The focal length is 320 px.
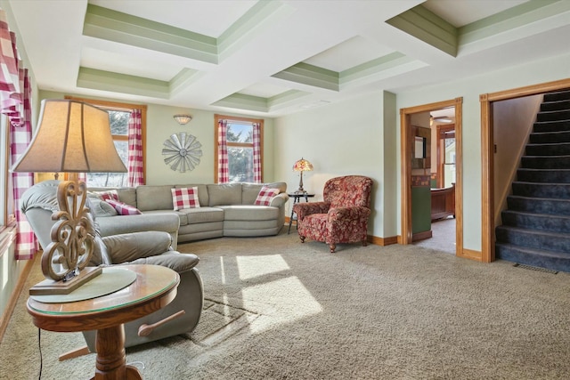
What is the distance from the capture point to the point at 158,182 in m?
5.80

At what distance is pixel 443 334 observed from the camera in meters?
2.13

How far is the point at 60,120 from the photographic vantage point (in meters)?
1.26

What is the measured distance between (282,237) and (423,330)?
3.36 m

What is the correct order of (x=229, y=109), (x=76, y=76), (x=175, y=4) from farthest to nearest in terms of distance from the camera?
(x=229, y=109), (x=76, y=76), (x=175, y=4)

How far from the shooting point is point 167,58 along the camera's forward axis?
342 cm

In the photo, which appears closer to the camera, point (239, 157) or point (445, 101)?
point (445, 101)

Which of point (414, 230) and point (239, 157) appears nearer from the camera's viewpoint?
point (414, 230)

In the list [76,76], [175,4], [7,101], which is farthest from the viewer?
[76,76]

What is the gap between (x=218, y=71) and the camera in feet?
12.6

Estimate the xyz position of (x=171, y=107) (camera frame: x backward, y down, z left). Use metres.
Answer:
(-5.86, -1.52, 2.09)

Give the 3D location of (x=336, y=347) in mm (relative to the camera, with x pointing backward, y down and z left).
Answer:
(-1970, 975, -317)

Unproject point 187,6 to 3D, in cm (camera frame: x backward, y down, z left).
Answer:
(-281, -162, 86)

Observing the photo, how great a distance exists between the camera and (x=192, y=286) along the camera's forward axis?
6.74ft

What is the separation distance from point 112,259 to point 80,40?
2.09 m

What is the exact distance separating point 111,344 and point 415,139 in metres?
4.93

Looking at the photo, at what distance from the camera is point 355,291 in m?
2.92

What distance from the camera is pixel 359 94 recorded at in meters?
4.99

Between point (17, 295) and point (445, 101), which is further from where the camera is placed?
point (445, 101)

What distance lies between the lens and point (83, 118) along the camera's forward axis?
131cm

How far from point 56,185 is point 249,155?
521 cm

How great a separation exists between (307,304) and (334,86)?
325 centimetres

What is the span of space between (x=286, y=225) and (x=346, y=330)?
4443mm
